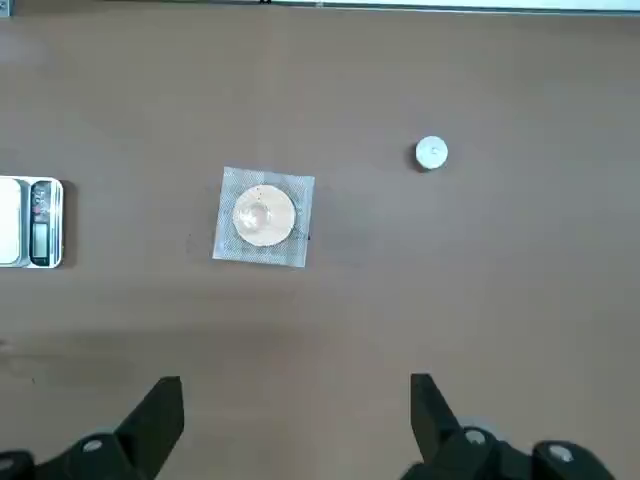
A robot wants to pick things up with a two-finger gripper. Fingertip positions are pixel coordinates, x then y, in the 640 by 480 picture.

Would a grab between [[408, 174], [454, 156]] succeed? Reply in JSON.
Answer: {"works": true}

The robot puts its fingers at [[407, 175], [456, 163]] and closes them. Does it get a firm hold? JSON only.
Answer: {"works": false, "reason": "slips"}

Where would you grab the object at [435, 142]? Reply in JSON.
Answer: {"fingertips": [[415, 137], [439, 172]]}

